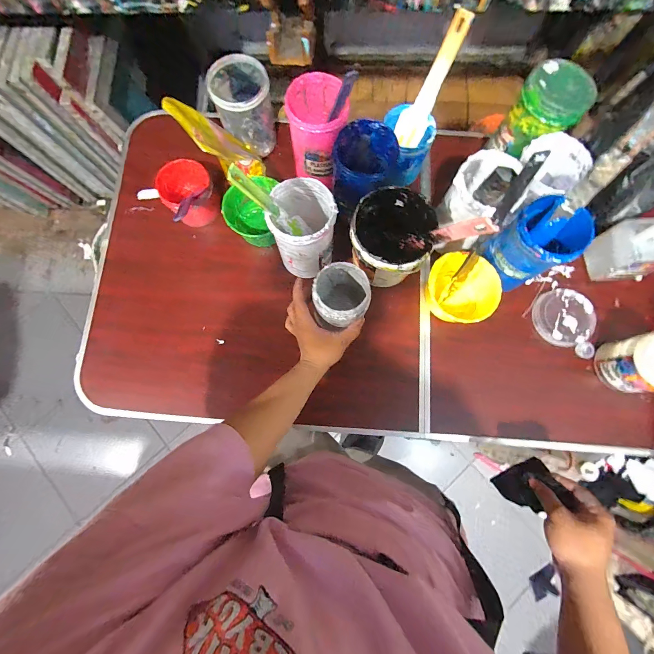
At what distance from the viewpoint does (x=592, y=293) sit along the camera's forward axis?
21.64 inches

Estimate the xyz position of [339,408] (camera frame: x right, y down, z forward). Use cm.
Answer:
(2.1, 13.9, 52.6)

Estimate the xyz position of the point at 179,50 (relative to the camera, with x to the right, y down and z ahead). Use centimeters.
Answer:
(-49.4, -92.7, 103.4)

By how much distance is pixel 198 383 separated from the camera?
0.523 m

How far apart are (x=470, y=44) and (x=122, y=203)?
1457 millimetres

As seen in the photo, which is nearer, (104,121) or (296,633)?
(296,633)

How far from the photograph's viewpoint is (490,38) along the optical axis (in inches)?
49.12

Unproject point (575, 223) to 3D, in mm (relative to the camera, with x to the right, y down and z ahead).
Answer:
(344, -144, 428)

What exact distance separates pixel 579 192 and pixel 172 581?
23.19 inches

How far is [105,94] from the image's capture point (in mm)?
807

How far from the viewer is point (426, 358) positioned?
0.527 m

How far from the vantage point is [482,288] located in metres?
0.523

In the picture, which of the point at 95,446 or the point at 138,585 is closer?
the point at 138,585

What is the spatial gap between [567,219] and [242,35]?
1.465 meters

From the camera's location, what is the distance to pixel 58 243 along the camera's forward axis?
4.181 ft

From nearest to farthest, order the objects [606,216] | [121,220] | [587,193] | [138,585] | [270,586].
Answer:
[138,585]
[270,586]
[587,193]
[606,216]
[121,220]

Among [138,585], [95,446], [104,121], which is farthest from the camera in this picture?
[95,446]

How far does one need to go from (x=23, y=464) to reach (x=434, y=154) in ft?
5.715

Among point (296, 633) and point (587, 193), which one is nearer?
point (296, 633)

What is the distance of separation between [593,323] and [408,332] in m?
0.313

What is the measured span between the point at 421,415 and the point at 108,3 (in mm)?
984

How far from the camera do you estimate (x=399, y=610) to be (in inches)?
8.50

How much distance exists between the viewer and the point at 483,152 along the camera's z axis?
1.417 feet
